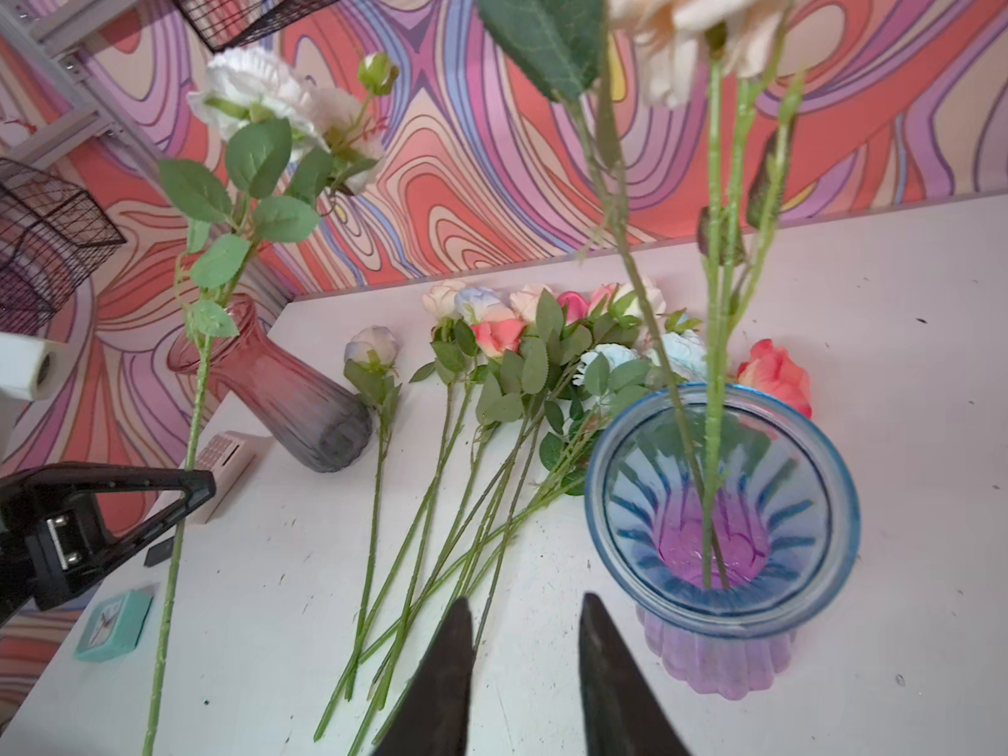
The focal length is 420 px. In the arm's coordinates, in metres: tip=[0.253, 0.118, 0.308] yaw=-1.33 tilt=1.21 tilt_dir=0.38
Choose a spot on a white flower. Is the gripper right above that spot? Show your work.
White flower: pixel (245, 92)
Going straight down, the gripper lands at: (650, 721)
Error right in the picture ≈ -0.145 m
Error up in the picture ≈ 0.266 m
Picture right, in the arm's axes = (cos(yaw), sin(yaw)) = (cos(-1.33), sin(-1.33)) = (0.238, -0.971)
Picture up, in the arm's axes = (-sin(yaw), cos(yaw)) = (0.971, 0.238)
Move = error right × picture right + error up × picture up = -0.145 × (0.238, -0.971) + 0.266 × (0.971, 0.238) = (0.224, 0.204) m
Target = tip + move = (0.253, 0.118) + (0.224, 0.204) = (0.477, 0.322) m
Distance to move = √(0.224² + 0.204²) = 0.303 m
Lined up (within 0.02 m)? 0.303 ≥ 0.02, so no
